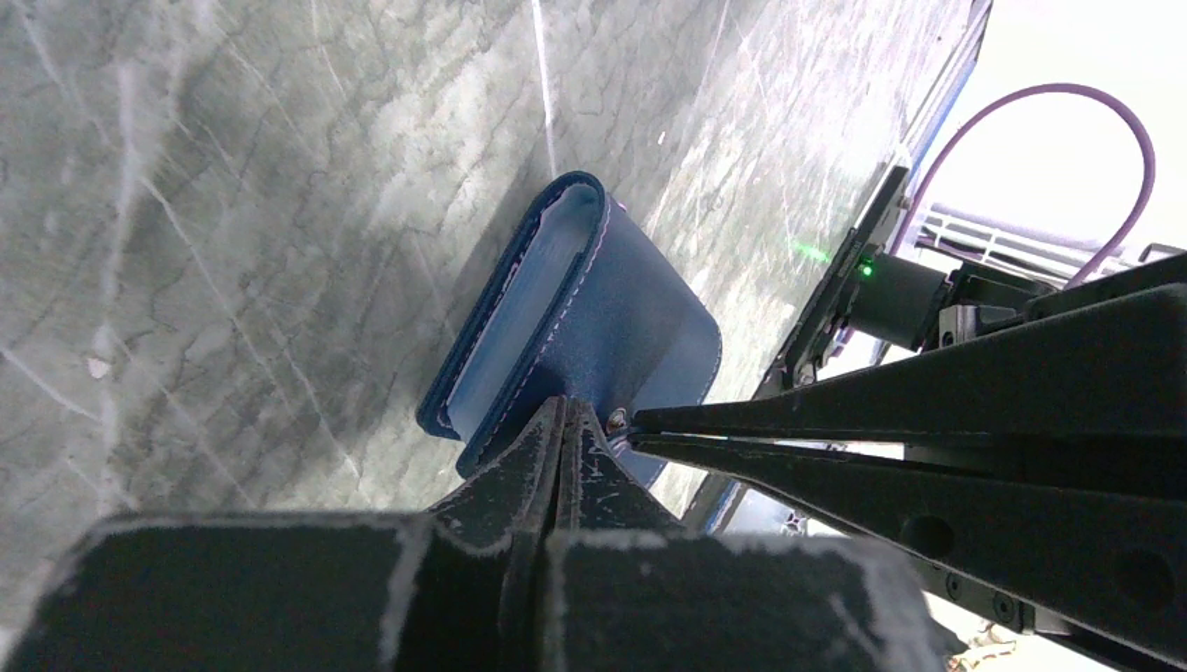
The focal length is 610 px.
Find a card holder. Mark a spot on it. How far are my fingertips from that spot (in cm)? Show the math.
Where the fingertips would meet: at (567, 410), depth ~ 14.9 cm
Card holder: at (591, 328), depth ~ 14.5 cm
Forward = object depth - fingertip depth = 14.5 - 14.9 = -0.4 cm
Right of the fingertips ~ 0.6 cm
Down from the fingertips ~ -2.0 cm
Total distance = sqrt(forward**2 + right**2 + down**2) = sqrt((-0.4)**2 + 0.6**2 + (-2.0)**2) = 2.1 cm
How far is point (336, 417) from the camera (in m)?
0.126
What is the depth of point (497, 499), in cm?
8.4
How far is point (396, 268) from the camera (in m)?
0.123
